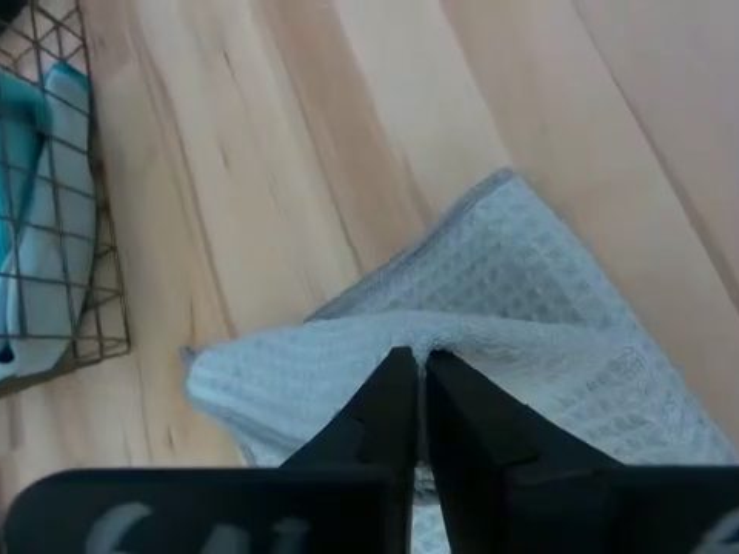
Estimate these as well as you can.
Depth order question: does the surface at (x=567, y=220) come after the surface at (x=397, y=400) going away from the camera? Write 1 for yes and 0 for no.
1
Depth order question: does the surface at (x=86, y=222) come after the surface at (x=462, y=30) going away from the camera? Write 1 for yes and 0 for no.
1
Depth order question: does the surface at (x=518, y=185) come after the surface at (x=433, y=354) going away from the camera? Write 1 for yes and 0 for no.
1
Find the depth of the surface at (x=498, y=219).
about 19.1 cm
